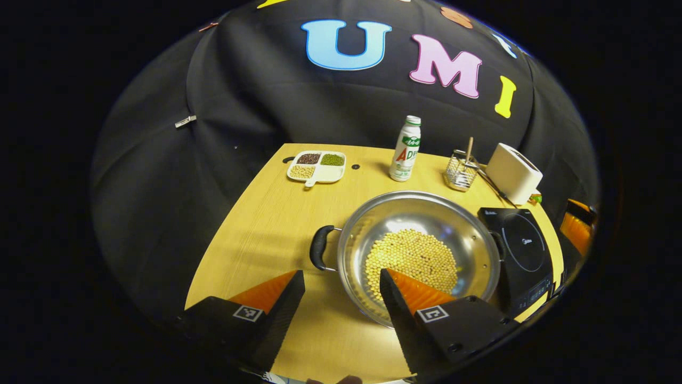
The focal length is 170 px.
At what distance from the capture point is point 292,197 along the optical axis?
40.1 cm

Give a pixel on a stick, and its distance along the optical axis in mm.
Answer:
[470, 148], 429 mm

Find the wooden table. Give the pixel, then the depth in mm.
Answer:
[266, 229], 319 mm

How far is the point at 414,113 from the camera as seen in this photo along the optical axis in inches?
23.24

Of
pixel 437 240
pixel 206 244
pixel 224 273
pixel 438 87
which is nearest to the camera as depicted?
pixel 224 273

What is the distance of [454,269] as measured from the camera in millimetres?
248

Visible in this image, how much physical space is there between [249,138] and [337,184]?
496 mm

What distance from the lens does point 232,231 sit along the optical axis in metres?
0.303

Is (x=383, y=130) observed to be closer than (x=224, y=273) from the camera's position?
No

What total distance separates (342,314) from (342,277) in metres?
0.084

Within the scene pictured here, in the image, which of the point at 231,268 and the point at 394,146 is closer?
the point at 231,268

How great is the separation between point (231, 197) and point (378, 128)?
2.443 feet

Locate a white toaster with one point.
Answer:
(512, 173)

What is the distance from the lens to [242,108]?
0.530 meters

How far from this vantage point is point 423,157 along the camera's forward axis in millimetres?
615

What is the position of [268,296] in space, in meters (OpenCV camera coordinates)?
(-0.049, 0.078, 0.089)

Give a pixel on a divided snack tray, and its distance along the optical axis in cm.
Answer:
(317, 166), 48.2 cm

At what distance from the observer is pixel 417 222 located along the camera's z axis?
1.082 ft

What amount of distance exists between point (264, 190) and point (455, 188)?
1.819 feet

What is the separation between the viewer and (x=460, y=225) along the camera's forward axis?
283mm

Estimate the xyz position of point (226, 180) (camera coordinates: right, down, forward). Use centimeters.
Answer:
(-51.4, -7.4, 64.1)

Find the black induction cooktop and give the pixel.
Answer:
(519,251)

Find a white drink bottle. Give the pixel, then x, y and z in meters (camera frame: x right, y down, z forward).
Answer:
[405,149], at (0.166, -0.133, 0.402)
